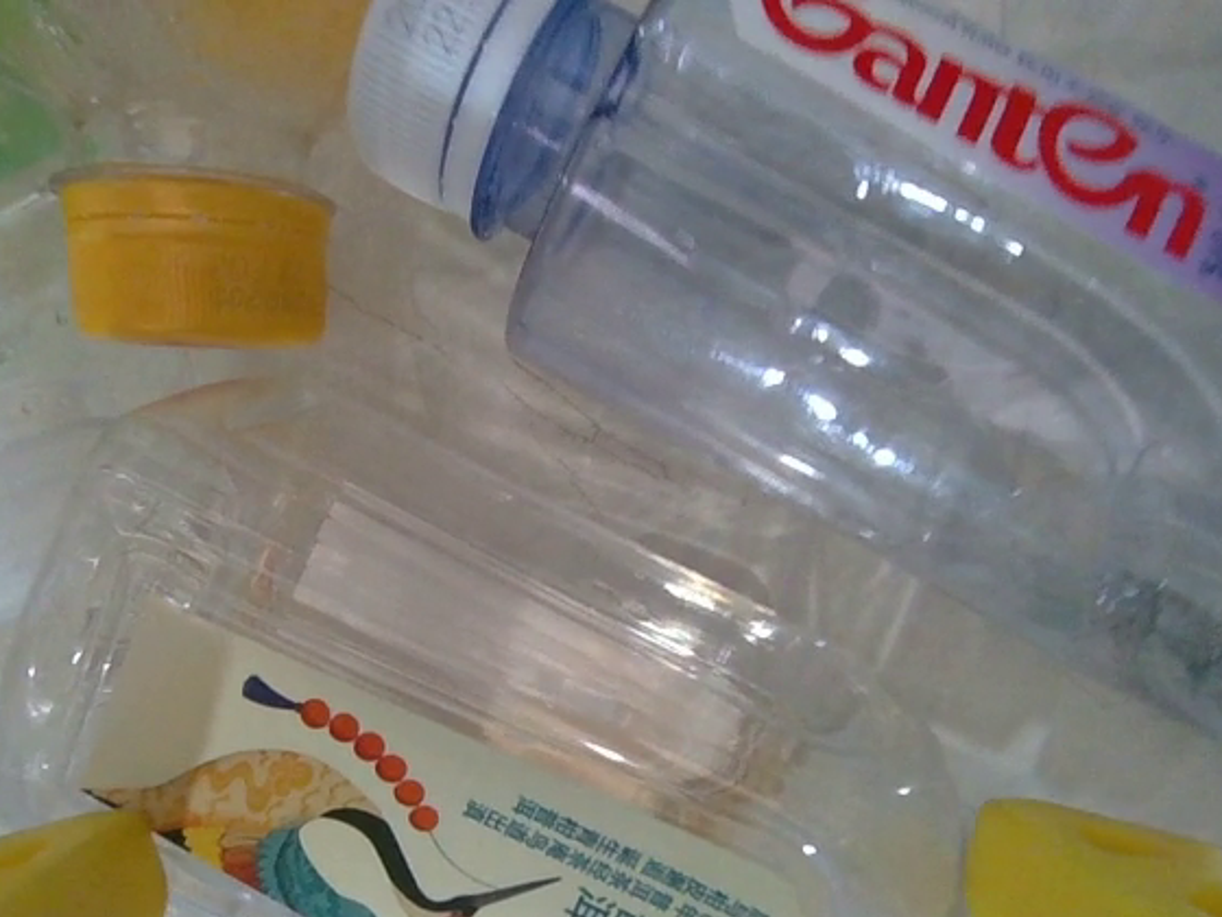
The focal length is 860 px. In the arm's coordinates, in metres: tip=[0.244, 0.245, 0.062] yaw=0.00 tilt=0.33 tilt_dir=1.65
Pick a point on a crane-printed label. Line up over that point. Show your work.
Crane-printed label: pixel (494, 767)
Spot straight below the gripper: (560, 850)
Gap right in the image: about -0.006 m
Gap up in the image: about 0.013 m
Image right, in the arm's axes = (cos(yaw), sin(yaw)) = (cos(0.00), sin(0.00)) = (1.000, 0.000)
Image up, in the arm's axes = (-sin(yaw), cos(yaw)) = (0.000, 1.000)
Move = gap right * image right + gap up * image up = -0.006 * (1.000, 0.000) + 0.013 * (0.000, 1.000) = (-0.006, 0.013) m
Target = tip + move = (0.244, 0.245) + (-0.006, 0.013) = (0.238, 0.258) m
Distance to move = sqrt((-0.006)^2 + 0.013^2) = 0.014 m
Lined up before the move (within 0.02 m)? 0.014 < 0.02, so yes
